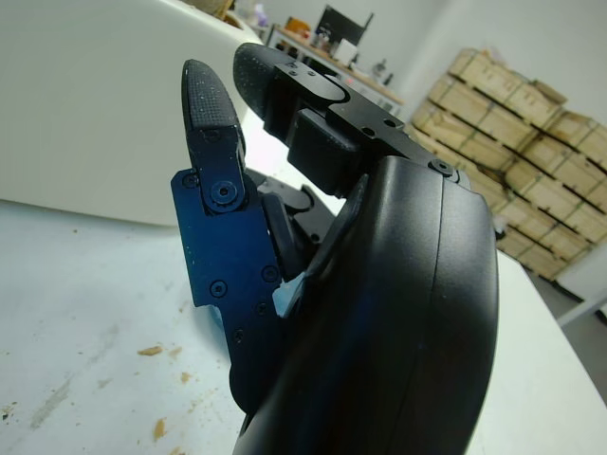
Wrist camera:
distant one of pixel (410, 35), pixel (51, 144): Pixel (410, 35).
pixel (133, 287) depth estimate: 0.19 m.
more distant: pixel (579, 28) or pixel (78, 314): Pixel (579, 28).
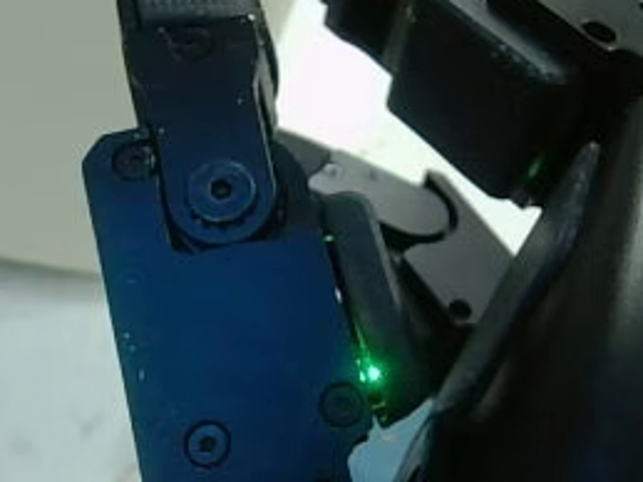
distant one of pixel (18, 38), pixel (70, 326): Pixel (70, 326).
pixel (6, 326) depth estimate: 0.23 m.
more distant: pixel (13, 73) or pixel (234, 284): Pixel (13, 73).
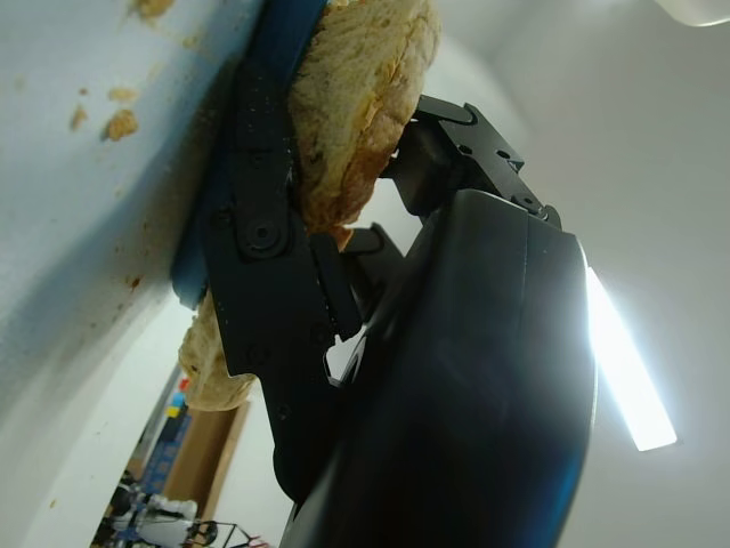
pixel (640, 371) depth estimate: 1.68 m.
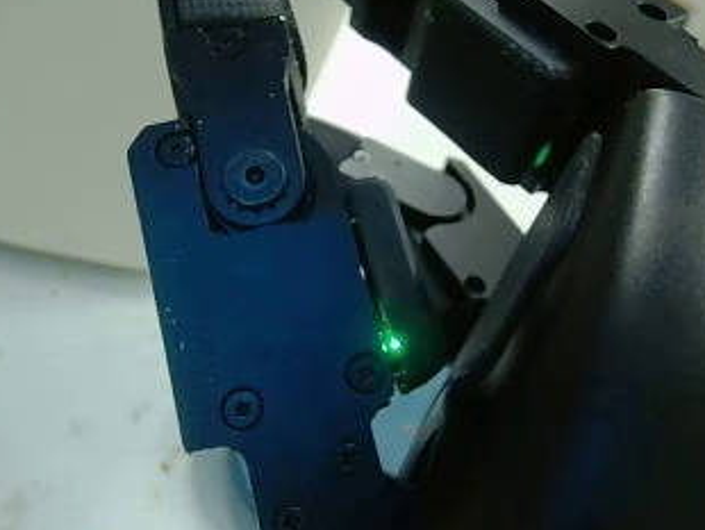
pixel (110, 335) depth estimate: 0.23 m.
